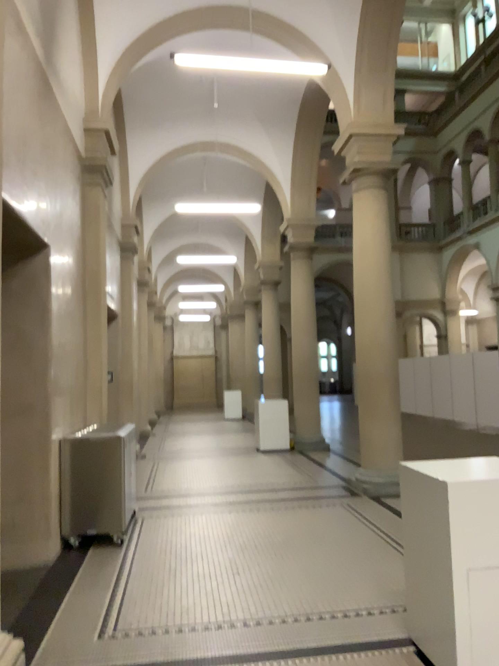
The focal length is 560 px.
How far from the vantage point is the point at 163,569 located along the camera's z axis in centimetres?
439

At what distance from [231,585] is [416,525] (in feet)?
5.57

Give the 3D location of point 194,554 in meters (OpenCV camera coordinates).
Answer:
(-0.47, 1.89, 4.72)

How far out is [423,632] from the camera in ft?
9.48

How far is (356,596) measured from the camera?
376 centimetres

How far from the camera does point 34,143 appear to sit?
12.8 ft

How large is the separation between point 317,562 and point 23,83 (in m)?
3.97

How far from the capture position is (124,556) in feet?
15.5

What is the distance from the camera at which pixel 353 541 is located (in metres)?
4.91

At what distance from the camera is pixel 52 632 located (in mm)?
3359

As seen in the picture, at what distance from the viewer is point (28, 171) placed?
396 centimetres

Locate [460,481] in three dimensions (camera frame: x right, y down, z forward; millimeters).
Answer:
(1019, 730, 2711)

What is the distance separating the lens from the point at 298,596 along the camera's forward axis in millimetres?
3809

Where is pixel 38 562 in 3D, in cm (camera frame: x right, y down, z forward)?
(-163, 178, 430)
